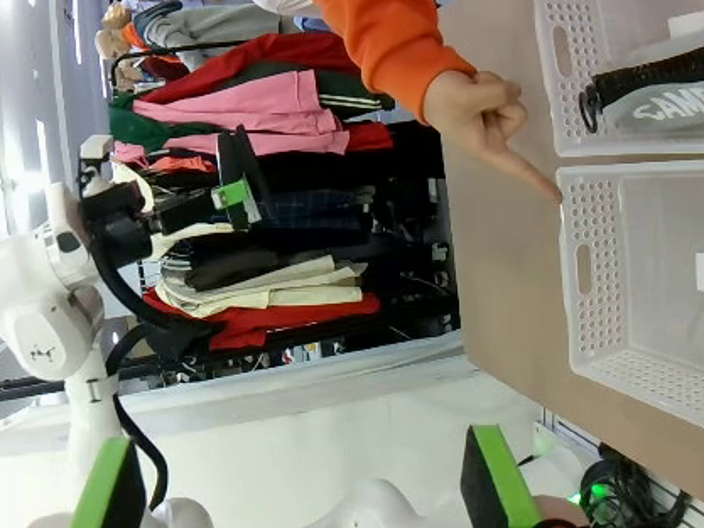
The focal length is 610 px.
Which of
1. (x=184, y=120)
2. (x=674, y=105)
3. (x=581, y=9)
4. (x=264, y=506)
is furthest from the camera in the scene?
(x=264, y=506)

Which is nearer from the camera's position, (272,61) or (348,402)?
(272,61)

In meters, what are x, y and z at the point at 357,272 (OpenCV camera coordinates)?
(0.018, 0.029, 2.127)

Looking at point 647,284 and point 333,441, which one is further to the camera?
point 333,441

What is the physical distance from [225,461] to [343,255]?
82.6 cm

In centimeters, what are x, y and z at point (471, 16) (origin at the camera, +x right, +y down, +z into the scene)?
(17.4, -35.0, 81.1)

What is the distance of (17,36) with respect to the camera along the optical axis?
4.140 meters

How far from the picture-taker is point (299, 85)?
1776 millimetres

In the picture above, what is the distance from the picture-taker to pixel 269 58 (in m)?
1.822

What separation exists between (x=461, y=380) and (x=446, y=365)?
166 millimetres

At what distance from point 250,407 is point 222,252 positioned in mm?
549

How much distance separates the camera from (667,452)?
1.885 feet

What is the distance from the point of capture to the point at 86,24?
17.736ft

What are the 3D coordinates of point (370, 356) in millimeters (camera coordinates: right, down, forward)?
(77, 373, 2446)

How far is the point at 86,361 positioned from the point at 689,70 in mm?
694

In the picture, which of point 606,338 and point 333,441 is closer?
point 606,338

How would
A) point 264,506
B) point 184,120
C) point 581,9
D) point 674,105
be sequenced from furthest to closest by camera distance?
1. point 264,506
2. point 184,120
3. point 581,9
4. point 674,105

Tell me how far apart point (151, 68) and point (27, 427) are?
1.522 m

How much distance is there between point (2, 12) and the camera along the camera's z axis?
3771 millimetres

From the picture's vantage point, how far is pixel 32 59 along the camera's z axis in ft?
14.821

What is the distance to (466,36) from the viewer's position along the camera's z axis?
838 millimetres

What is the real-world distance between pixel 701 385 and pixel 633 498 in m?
0.389

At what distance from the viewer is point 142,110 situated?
1.752 m
